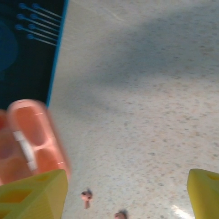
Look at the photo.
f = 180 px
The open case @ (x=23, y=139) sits 0.064 m from the gripper's fingertips.
